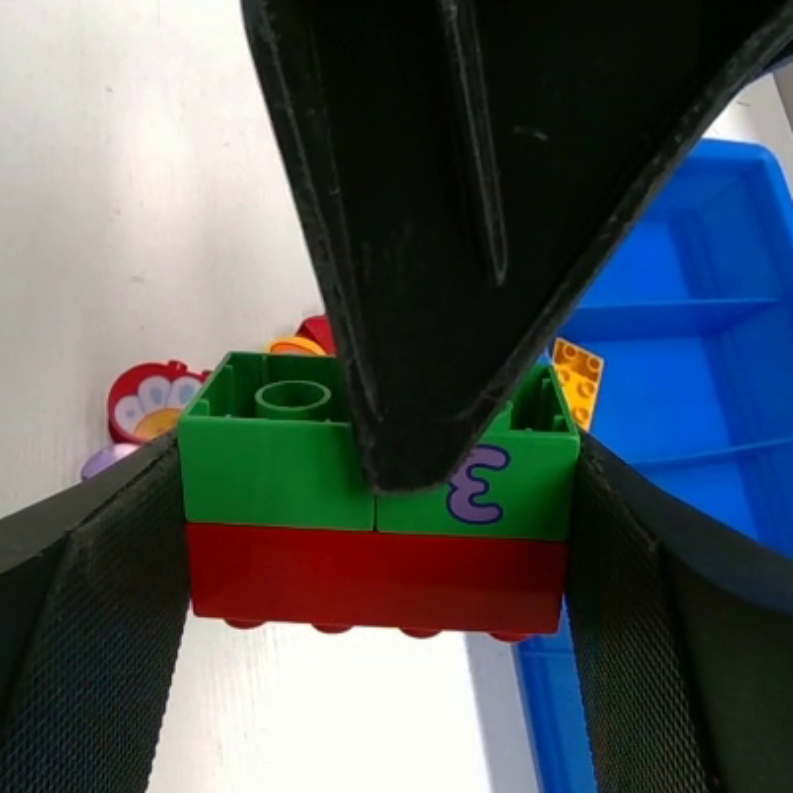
Getting the blue tray at pixel (730,401) to the red lego at pixel (330,578) means moving it which way on screen, right or left?
Left.

depth check: moving the red lego at pixel (330,578) to the blue tray at pixel (730,401), does it go closer to the camera or farther from it?
Farther.

